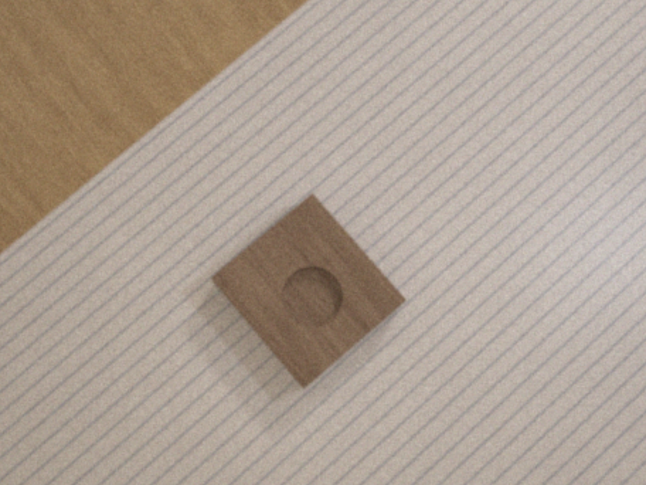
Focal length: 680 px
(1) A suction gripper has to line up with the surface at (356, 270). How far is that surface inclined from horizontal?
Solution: 0 deg
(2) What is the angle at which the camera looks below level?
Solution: 79 deg
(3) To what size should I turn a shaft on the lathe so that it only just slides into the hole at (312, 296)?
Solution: 3.8 centimetres
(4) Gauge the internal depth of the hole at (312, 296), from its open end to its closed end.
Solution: 0.6 centimetres
